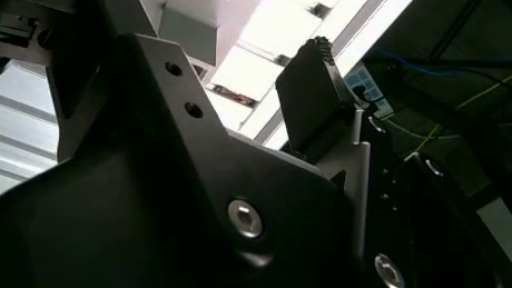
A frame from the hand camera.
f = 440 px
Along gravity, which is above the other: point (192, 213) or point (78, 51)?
point (192, 213)
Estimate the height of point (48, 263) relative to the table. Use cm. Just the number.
19.6
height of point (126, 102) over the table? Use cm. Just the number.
15.7
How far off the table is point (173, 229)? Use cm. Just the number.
18.6
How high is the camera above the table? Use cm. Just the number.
22.4
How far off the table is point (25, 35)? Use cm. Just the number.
14.0
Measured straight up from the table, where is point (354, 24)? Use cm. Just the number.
0.0
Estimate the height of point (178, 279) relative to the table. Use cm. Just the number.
19.4
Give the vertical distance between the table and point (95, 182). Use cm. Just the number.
18.1
